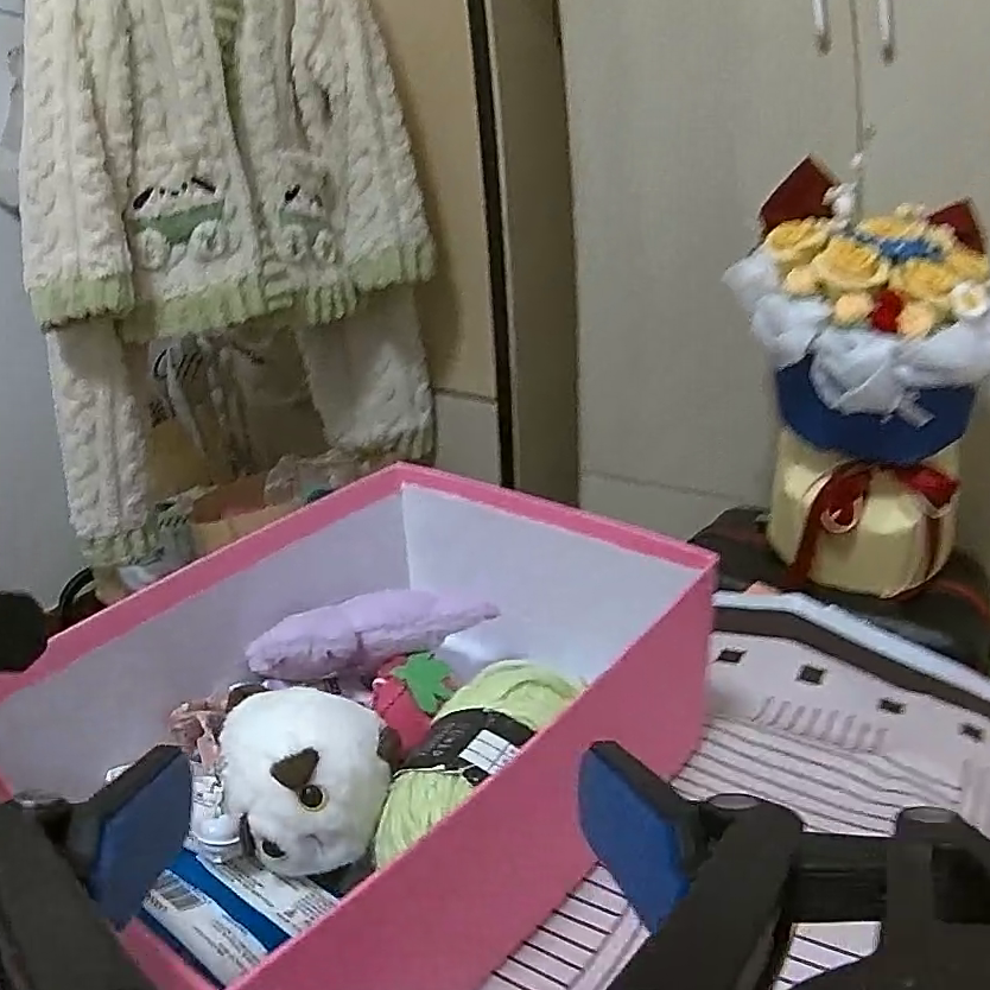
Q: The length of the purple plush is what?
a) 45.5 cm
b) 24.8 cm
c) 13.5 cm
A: c)
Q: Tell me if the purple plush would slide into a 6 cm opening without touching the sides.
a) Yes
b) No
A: a)
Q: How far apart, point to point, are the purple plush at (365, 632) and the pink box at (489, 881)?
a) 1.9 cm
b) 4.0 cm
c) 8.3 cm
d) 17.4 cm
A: d)
